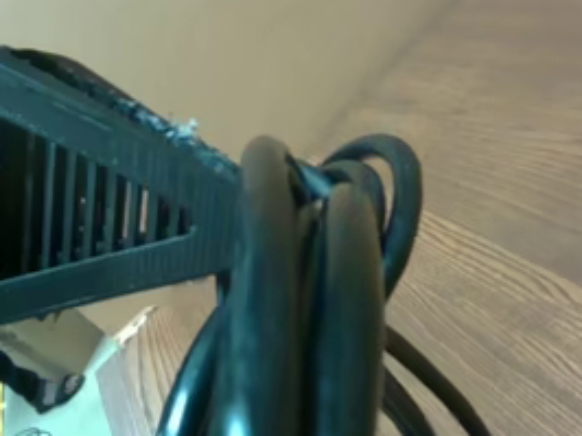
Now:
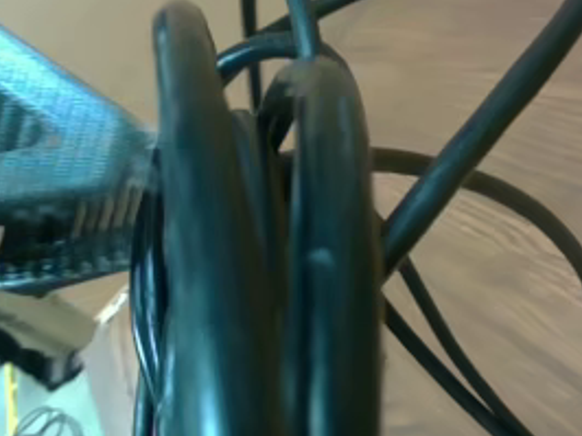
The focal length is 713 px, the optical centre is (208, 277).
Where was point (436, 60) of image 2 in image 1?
[471, 115]
